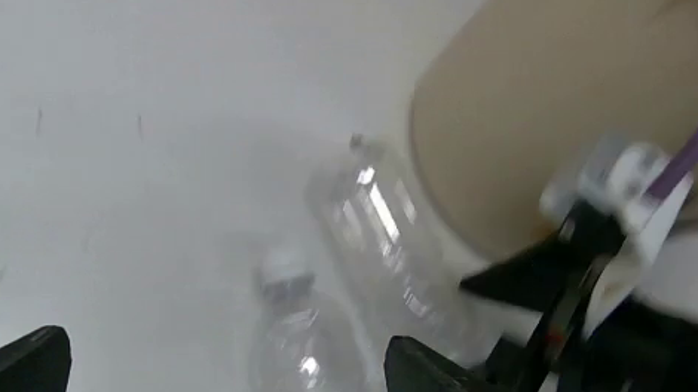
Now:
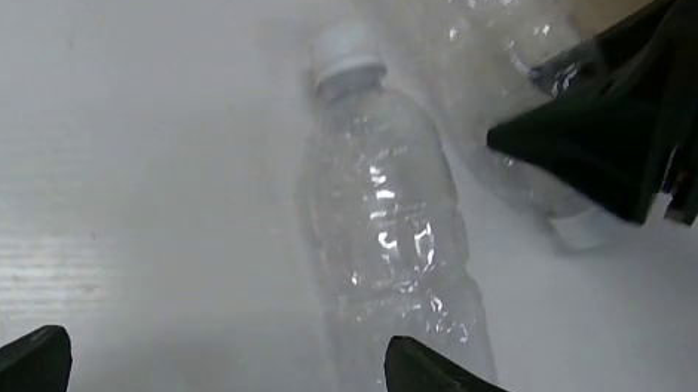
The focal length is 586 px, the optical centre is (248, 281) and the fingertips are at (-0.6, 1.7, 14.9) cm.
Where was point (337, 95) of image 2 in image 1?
[278, 296]
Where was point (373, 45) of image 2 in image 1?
[305, 265]
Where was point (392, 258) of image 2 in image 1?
out of view
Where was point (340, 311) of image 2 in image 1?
out of view
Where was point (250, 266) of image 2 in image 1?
out of view
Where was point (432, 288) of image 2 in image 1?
out of view
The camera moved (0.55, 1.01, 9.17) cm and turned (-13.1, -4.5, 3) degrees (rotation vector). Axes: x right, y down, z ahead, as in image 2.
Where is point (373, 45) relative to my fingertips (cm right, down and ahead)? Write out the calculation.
Match in image 1: (305, 265)
Lens distortion: small
With the camera's turn undone = (305, 265) rotated by (13.1, 4.5, -3) degrees = (350, 122)
Parallax in y = 122 - 45 = 77 px
Pixels from centre = 122 - 281 = -159 px
Depth = (focal length * move down - pixels from centre * move ahead) / parallax = (586 * 1.01 - (-159) * 9.17) / 77 = (591.86 - (-1458.03)) / 77 = 2049.89 / 77 = 26.6 cm
Right of the camera = (x - centre x) * depth / focal length = (373 - 248) * 26.6 / 586 = 5.7 cm
Down from the camera = (y - centre y) * depth / focal length = (45 - 281) * 26.6 / 586 = -10.7 cm
Offset = (right, down, depth) - fingertips = (5.7, -10.7, 26.6) - (-0.6, 1.7, 14.9) = (6.3, -12.4, 11.7) cm
Between the fingers? no
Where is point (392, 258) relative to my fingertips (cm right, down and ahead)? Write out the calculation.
Match in image 1: out of view, so can't triangulate
Depth ~ 27.7 cm
Right of the camera = (x - centre x) * depth / focal length = (392 - 248) * 27.7 / 586 = 6.8 cm
Down from the camera = (y - centre y) * depth / focal length = (258 - 281) * 27.7 / 586 = -1.1 cm
Offset = (right, down, depth) - fingertips = (6.8, -1.1, 27.7) - (-0.6, 1.7, 14.9) = (7.4, -2.8, 12.8) cm
Between the fingers? no
